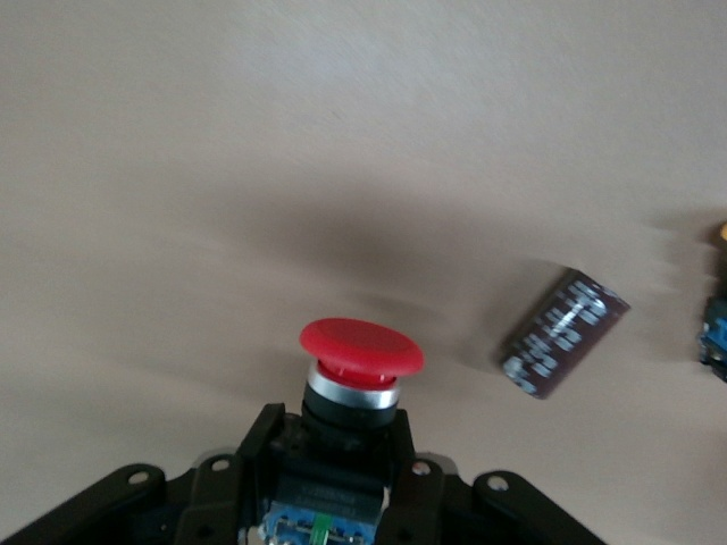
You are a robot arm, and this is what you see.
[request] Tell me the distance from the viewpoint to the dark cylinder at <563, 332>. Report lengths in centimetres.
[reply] Approx. 20.3 centimetres.
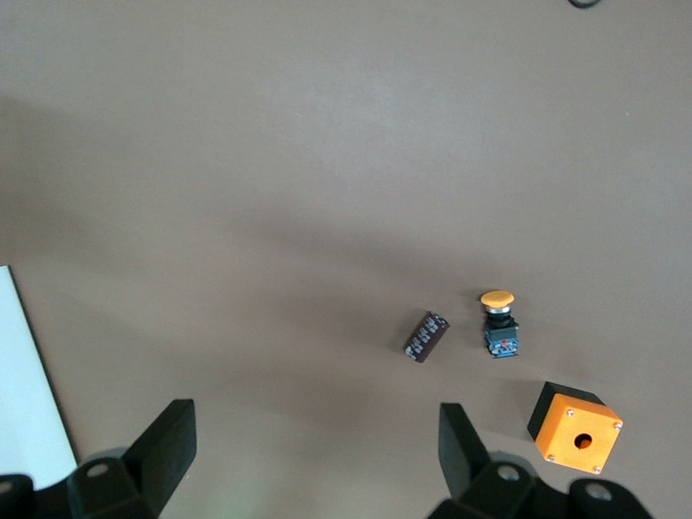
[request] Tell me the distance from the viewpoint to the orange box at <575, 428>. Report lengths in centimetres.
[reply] Approx. 50.1 centimetres.
